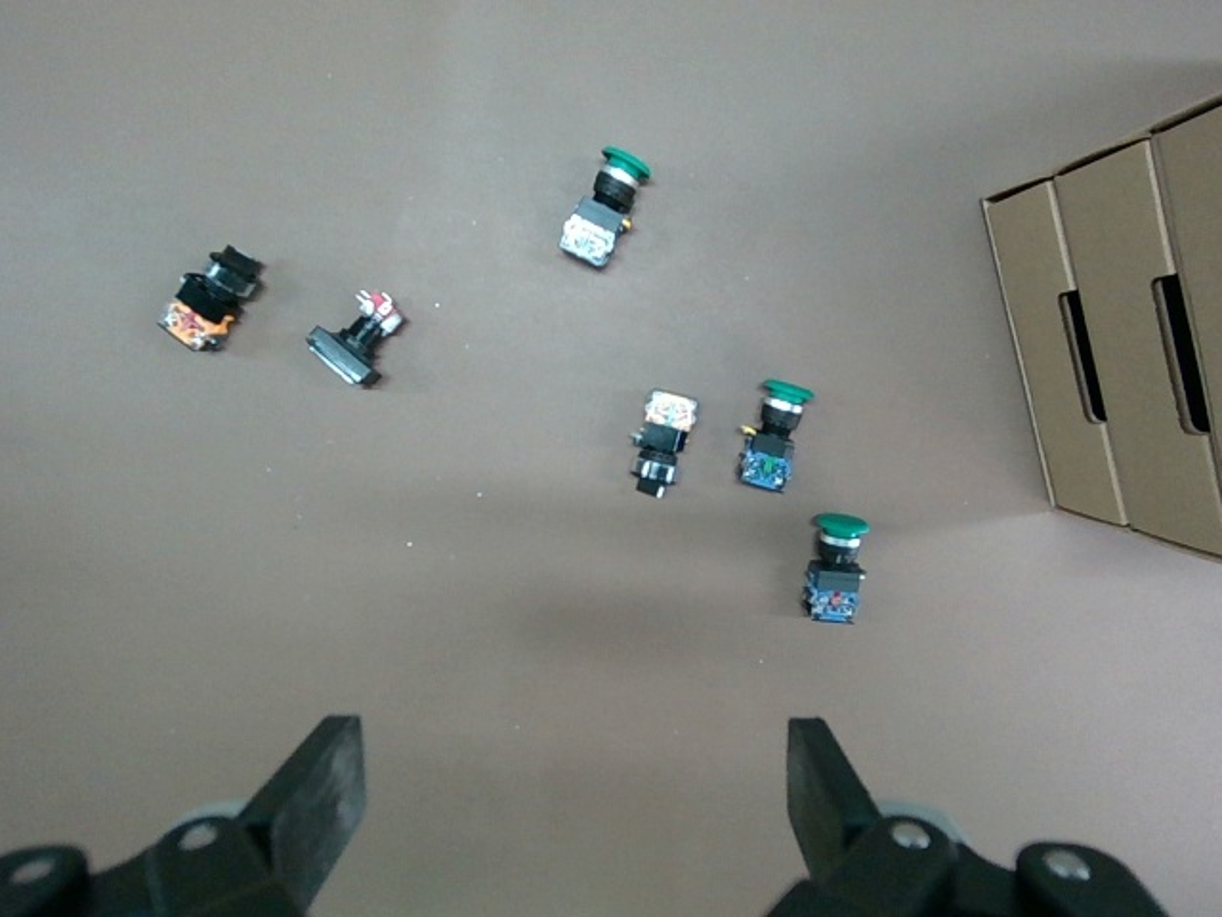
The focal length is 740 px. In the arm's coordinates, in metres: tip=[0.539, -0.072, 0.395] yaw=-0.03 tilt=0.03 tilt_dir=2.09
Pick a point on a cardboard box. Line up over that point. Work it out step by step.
Cardboard box: at (1117, 230)
Going straight down, the gripper lands at: (604, 491)
Error right in the picture: about 0.296 m
Error up in the picture: about 0.163 m
Picture right, in the arm's axes = (cos(yaw), sin(yaw)) = (cos(-0.03), sin(-0.03)) = (1.000, -0.030)
Picture up, in the arm's axes = (-sin(yaw), cos(yaw)) = (0.030, 1.000)
Move = error right * picture right + error up * picture up = 0.296 * (1.000, -0.030) + 0.163 * (0.030, 1.000) = (0.301, 0.154) m
New position = tip + move = (0.539, -0.072) + (0.301, 0.154) = (0.840, 0.082) m
Distance to move = sqrt(0.301^2 + 0.154^2) = 0.338 m
Already lined up (within 0.02 m)? 0.338 >= 0.02, so no
